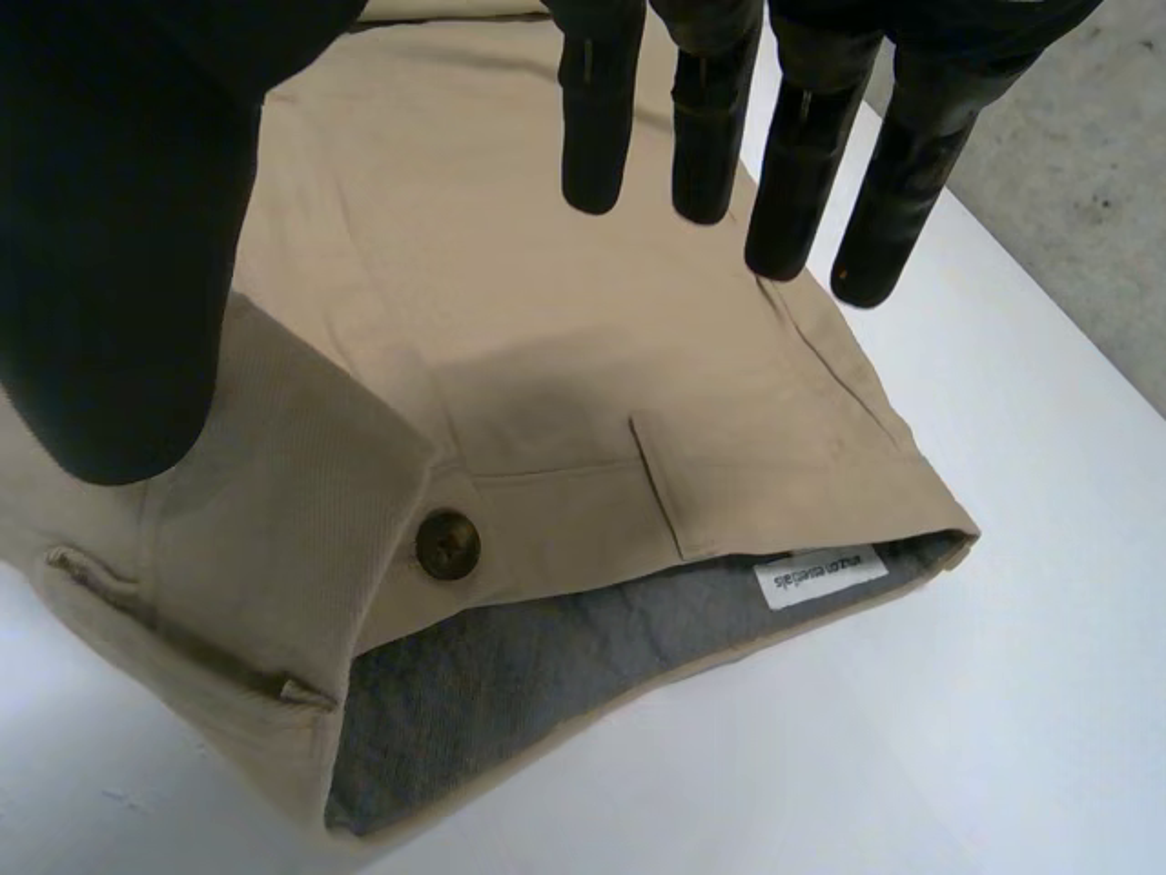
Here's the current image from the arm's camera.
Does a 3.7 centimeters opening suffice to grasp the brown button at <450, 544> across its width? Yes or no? yes
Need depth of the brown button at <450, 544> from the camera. 19.5 centimeters
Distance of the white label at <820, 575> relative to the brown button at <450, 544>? 15.3 centimeters
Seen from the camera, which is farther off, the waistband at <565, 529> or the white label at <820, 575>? the white label
